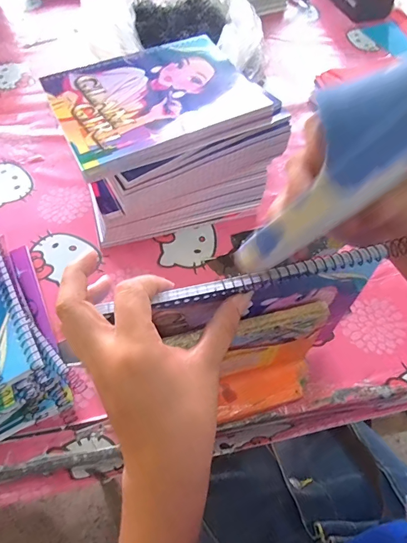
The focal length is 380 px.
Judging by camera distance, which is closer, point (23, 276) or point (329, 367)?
point (329, 367)

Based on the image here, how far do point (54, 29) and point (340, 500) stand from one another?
0.874 m

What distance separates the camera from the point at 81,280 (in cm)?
22.7

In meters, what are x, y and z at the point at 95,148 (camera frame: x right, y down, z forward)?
(-0.099, -0.113, 0.349)

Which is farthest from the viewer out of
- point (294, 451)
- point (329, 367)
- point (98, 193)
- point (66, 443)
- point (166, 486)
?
point (294, 451)

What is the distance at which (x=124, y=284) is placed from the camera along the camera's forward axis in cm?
22.0

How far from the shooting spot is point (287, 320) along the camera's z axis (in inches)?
11.17

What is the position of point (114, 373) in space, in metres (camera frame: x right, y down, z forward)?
(-0.047, 0.054, 0.200)

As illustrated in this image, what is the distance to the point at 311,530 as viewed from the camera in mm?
411

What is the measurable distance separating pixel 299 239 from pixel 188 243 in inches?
10.31

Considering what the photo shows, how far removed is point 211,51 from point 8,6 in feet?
2.127

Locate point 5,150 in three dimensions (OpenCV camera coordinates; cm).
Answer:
(-28.1, -17.2, 53.8)

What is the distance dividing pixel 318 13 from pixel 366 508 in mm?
859

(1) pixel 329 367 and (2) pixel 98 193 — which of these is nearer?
(1) pixel 329 367

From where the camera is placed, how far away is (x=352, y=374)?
367 millimetres

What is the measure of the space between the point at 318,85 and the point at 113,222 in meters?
0.431

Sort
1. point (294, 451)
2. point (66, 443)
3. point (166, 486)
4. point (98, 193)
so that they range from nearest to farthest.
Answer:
point (166, 486), point (66, 443), point (98, 193), point (294, 451)

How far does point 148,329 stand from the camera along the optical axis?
210 millimetres

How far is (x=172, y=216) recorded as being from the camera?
44.0 centimetres

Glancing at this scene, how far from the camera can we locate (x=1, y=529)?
999mm

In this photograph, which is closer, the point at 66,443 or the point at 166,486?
the point at 166,486

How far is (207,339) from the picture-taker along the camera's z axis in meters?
0.236

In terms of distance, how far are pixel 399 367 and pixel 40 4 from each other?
0.924 metres
